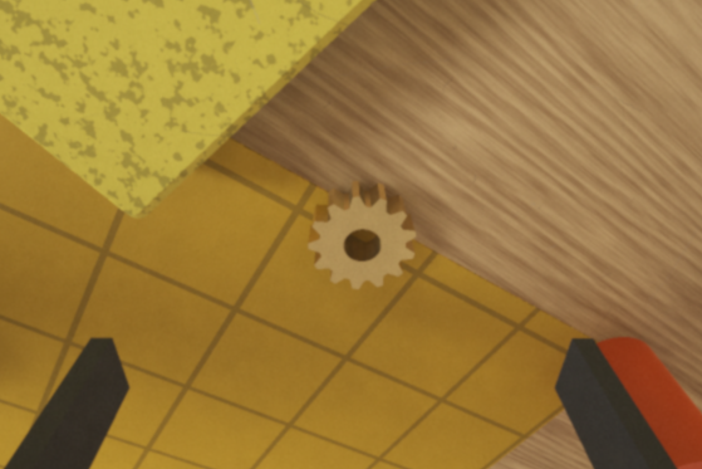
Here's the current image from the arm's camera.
How far to the side of the end effector does the cylinder at (x=677, y=424) lie? No need to be exact. Reply in plain English. -> My estimate is 110 mm to the right.
The gear at (x=371, y=252): still ahead of the fingertips after they advance 87 mm in the direction they face? -> No.
From the jaws, how far left or right is the gear at (x=371, y=252)? No need to be exact. Reply in plain English. -> It comes to 9 mm to the right.
how far do I still have to push forward to be even with the cylinder at (x=677, y=424)
No need to be exact. Reply in plain English. -> Estimated 15 mm.
